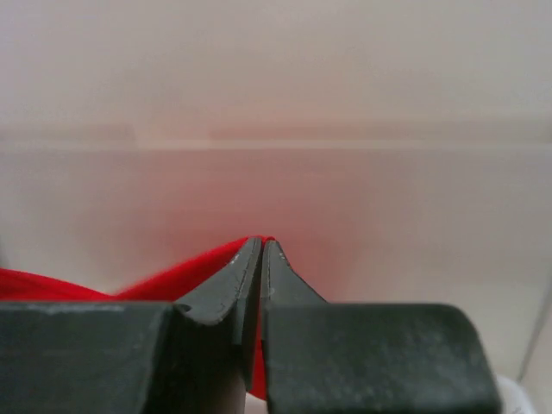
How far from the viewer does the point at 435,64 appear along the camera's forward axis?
435mm

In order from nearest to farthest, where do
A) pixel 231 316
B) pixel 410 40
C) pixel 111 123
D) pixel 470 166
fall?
pixel 231 316 < pixel 410 40 < pixel 470 166 < pixel 111 123

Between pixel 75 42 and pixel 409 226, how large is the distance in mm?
586

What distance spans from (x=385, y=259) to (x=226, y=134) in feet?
1.100

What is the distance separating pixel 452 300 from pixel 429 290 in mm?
45

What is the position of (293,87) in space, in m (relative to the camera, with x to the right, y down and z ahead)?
(0.025, -0.177, 0.479)

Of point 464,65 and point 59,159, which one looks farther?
point 59,159

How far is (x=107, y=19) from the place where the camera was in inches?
18.87

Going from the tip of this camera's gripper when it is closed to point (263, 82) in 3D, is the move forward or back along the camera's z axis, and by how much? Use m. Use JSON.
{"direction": "forward", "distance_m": 0.334}

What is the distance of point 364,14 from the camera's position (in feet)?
1.398

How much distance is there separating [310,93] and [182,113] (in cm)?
20.1

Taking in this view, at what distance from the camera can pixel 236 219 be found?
1.950ft

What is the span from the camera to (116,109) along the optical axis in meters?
0.538

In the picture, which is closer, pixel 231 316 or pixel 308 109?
pixel 231 316

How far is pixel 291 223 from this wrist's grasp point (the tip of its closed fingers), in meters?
0.430

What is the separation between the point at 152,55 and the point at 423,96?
389mm

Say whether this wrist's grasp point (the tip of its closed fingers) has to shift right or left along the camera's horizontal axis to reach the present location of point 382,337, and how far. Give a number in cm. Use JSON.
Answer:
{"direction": "right", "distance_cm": 1.7}

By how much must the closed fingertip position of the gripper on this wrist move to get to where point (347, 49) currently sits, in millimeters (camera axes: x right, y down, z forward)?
(101, -233, 297)

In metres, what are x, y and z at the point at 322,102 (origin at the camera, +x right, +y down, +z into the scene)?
(0.065, -0.157, 0.481)

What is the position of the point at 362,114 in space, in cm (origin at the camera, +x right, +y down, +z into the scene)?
(12.3, -13.9, 47.9)

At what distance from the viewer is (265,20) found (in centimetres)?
44.9

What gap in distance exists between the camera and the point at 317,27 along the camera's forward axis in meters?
0.442

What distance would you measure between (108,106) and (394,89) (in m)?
0.439

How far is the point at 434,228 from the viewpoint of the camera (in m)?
0.534

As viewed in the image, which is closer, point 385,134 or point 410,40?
point 410,40

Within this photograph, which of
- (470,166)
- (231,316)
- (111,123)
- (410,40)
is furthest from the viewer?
(111,123)

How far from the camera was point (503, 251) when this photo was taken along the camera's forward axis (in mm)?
529
